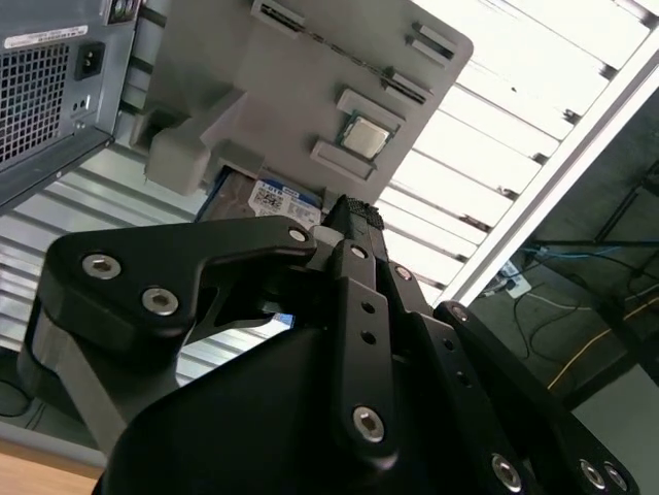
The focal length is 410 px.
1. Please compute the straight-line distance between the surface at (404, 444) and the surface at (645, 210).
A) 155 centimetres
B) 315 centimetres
A
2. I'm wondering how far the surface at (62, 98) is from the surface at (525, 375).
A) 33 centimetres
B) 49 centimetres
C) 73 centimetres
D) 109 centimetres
A
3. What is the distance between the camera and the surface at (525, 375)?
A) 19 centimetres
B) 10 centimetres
B
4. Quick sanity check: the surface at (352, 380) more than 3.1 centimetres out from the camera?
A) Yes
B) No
A
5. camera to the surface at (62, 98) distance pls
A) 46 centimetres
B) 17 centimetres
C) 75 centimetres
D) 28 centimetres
D
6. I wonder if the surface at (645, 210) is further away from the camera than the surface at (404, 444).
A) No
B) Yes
B
